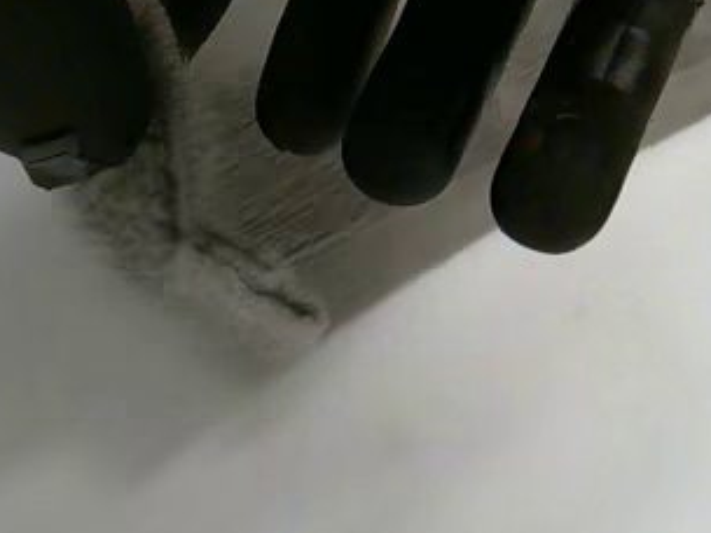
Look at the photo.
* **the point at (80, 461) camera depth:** 202 mm
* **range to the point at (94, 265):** 213 mm
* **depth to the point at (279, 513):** 223 mm
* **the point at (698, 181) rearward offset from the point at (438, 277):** 66 mm
